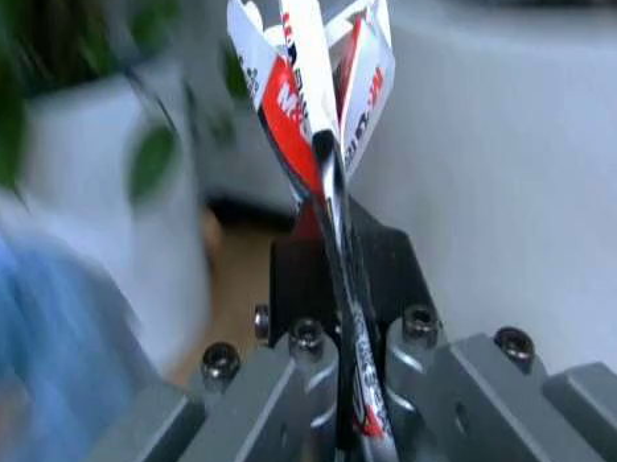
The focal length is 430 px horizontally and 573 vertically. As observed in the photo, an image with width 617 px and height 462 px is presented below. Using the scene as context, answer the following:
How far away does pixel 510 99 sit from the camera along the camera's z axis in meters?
0.251

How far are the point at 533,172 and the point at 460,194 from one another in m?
0.052

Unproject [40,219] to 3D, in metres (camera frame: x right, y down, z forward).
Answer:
(-0.411, -0.013, 0.630)

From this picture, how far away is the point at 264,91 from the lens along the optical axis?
13.1cm

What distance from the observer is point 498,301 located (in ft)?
0.972

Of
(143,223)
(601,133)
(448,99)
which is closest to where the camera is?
(601,133)

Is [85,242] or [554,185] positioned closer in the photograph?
[554,185]

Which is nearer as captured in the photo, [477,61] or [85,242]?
[477,61]

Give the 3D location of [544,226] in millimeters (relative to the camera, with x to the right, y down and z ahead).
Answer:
(140, -2, 259)

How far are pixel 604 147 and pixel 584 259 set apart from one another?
51 millimetres

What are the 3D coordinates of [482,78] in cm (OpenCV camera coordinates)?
(10.5, -6.9, 26.1)

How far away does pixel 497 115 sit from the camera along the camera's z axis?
0.260m

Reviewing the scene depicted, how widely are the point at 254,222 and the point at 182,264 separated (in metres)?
0.391

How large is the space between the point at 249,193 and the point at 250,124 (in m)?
0.151

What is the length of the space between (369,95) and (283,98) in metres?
0.028

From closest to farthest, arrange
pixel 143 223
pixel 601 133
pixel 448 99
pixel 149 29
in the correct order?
pixel 601 133
pixel 448 99
pixel 149 29
pixel 143 223

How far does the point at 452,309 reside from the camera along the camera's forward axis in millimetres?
332

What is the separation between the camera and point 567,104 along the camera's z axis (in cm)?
23.1

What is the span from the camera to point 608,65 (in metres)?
0.217

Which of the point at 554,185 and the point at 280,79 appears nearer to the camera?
the point at 280,79

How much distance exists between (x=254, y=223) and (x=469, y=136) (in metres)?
0.914

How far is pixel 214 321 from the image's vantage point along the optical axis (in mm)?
914

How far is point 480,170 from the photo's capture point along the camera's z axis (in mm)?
280
